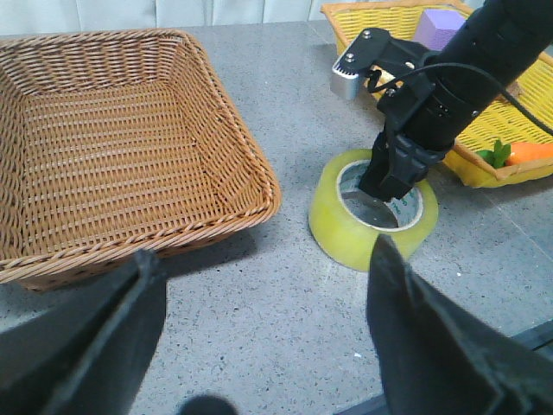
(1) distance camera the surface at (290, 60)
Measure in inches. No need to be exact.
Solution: That's 27 in.
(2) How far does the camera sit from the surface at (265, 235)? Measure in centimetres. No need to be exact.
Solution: Approximately 41 cm.
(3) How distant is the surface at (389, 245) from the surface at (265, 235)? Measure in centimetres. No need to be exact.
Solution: Estimated: 30 cm.
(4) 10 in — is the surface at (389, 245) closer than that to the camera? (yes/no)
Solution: Yes
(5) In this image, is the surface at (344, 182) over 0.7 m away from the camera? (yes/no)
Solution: No
